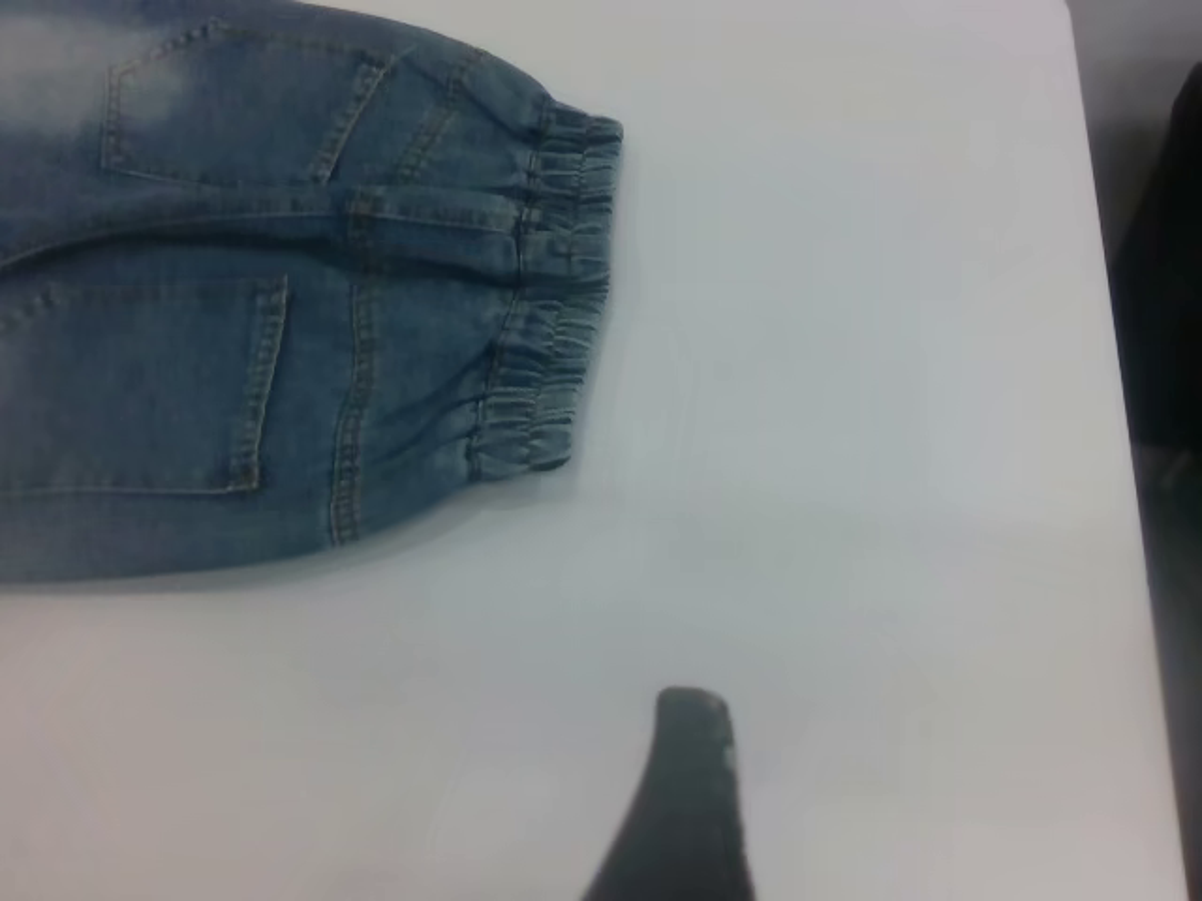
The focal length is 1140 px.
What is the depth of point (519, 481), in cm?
46.5
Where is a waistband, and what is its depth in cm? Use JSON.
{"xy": [556, 301], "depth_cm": 50.7}
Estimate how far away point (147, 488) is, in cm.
45.6
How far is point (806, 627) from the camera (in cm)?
43.4
